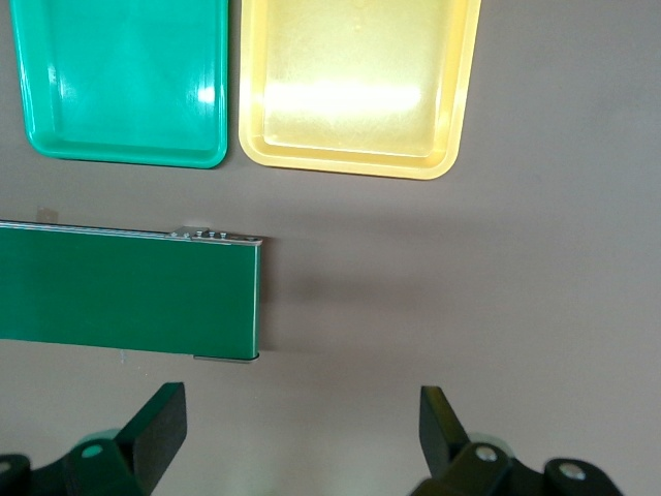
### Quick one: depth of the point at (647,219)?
51.7 cm

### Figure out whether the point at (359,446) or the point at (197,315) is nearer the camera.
the point at (197,315)

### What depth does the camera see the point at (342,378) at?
58.9 cm

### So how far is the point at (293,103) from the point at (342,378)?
38.8 cm

